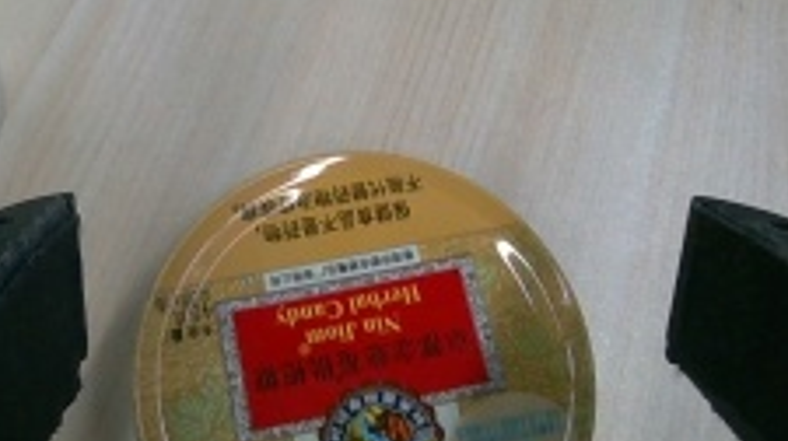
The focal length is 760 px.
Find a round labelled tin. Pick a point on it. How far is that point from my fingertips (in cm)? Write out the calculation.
Where the fingertips would meet: pixel (376, 239), depth ≈ 11.4 cm
Round labelled tin: pixel (365, 372), depth ≈ 11.5 cm
Ahead = object depth - fingertip depth = 11.5 - 11.4 = 0.1 cm
Right of the fingertips ≈ -0.1 cm
Down from the fingertips ≈ 2.0 cm
Straight-line distance = sqrt(ahead^2 + right^2 + down^2) = sqrt(0.1^2 + (-0.1)^2 + 2.0^2) = 2.0 cm
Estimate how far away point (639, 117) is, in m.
0.157
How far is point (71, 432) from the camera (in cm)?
13.3
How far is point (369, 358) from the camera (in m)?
0.115
